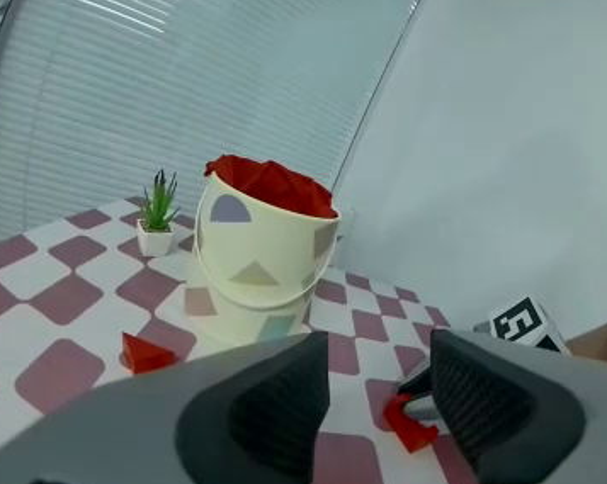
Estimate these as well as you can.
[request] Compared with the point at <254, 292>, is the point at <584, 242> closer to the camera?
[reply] nope
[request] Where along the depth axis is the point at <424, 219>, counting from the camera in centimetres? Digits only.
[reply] 90.3
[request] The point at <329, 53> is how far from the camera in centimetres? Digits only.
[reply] 69.0
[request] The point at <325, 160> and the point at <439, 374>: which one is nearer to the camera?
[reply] point at <439, 374>
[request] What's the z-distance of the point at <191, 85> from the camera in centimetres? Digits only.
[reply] 62.1
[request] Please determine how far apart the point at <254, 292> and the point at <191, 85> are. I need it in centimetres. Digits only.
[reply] 61.6
